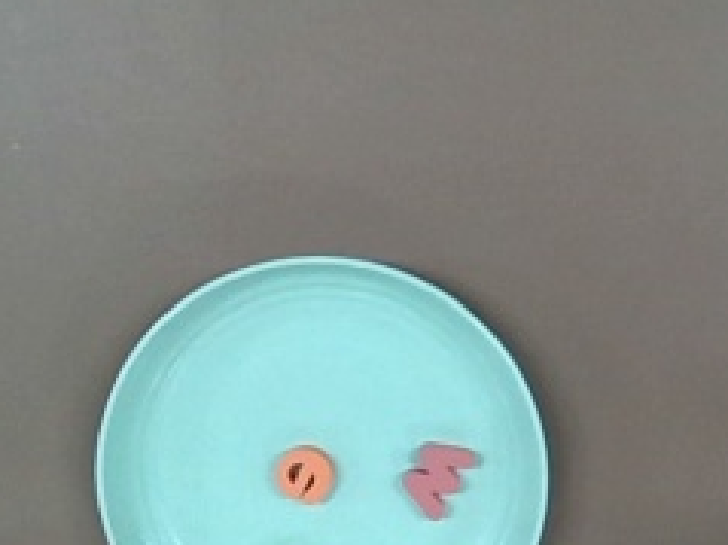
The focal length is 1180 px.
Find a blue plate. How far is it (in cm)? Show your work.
Position in the image: (348, 357)
Edges: (98, 474), (546, 474)
Apparent size = 546 - 98 = 448 px
Real size ~ 19.7 cm
Depth = focal length * real size / apparent size = 1180 * 19.7 / 448 = 51.9 cm
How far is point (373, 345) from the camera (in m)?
0.522
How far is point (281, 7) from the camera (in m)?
0.510
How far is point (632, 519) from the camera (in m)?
0.536
